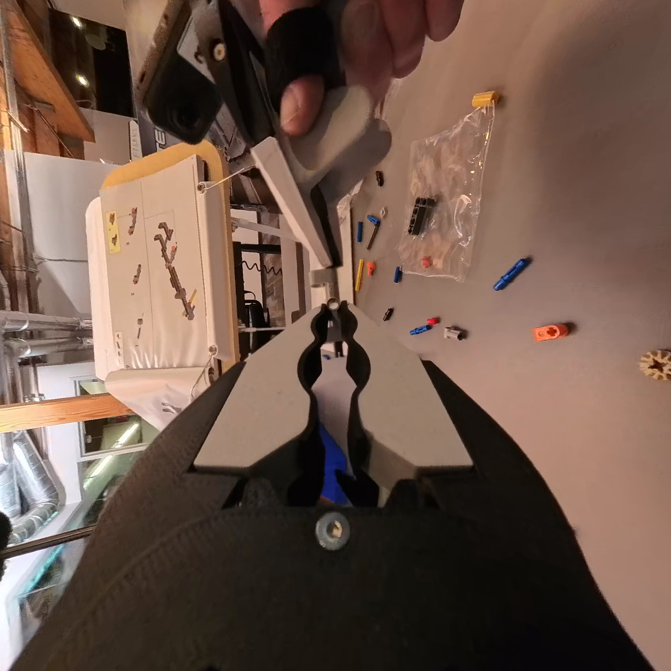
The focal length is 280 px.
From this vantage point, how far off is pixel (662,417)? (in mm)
122 millimetres
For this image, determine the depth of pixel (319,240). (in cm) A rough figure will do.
14 centimetres
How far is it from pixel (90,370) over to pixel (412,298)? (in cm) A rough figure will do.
432 centimetres
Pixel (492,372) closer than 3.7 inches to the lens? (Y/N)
N
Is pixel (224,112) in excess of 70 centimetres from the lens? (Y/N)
N
